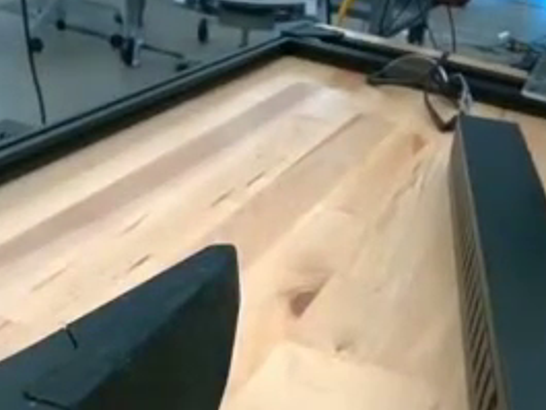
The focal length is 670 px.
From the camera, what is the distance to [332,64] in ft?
2.539

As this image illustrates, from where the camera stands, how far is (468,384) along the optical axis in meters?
0.323

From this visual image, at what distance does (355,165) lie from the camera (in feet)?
1.766

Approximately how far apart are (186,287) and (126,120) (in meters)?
0.502

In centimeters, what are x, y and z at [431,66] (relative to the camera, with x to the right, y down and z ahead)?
(18.1, -15.8, 73.8)

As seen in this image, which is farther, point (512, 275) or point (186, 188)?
point (186, 188)

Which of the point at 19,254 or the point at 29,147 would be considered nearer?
the point at 19,254

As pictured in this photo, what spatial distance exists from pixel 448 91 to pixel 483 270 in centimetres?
42.8

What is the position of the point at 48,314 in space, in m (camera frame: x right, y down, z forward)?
(-0.112, 0.055, 0.368)

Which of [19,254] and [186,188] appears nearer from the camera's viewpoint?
[19,254]

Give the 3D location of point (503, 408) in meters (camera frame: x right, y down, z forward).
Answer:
(0.088, 0.078, 0.248)

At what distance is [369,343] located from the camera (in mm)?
354

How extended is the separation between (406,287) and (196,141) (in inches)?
9.35

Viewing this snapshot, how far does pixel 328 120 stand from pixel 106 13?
10.331ft

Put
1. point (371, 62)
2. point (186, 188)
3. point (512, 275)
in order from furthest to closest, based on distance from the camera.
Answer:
point (371, 62), point (186, 188), point (512, 275)

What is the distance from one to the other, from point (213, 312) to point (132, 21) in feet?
10.717

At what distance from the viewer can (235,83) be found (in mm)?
693

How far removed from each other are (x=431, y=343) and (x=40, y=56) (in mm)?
2972

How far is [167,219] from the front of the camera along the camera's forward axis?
45.4cm

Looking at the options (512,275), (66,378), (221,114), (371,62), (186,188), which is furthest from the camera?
(371,62)

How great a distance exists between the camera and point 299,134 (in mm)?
586

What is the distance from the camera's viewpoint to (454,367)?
13.36 inches

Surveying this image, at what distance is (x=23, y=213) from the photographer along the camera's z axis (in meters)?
0.451
